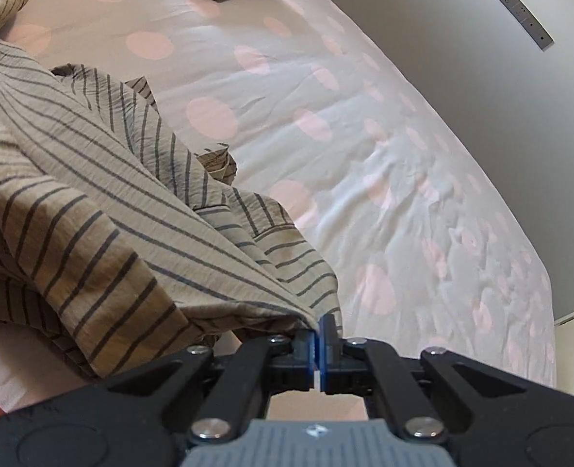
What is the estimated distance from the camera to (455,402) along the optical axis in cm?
6.3

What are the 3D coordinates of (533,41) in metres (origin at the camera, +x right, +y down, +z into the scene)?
(1.060, -0.861, 1.182)

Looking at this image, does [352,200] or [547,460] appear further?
[352,200]

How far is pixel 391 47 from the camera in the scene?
1.53 meters

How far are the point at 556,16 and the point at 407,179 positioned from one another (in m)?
1.37

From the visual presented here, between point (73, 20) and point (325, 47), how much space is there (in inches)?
20.48

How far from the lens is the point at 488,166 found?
1.52m

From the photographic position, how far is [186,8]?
0.49 m

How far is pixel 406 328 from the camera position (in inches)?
16.45

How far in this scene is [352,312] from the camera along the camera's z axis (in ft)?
1.25

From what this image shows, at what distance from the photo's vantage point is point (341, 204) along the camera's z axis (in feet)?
1.52

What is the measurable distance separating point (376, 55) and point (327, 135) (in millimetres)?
538

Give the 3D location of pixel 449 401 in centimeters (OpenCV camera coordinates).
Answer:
(3.3, 3.5, 6.6)

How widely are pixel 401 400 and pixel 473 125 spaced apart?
172.9 centimetres

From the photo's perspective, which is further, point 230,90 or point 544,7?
point 544,7

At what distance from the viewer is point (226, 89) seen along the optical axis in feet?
1.47

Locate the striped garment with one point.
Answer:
(57, 201)

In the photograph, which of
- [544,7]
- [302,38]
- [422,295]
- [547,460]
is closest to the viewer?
[547,460]
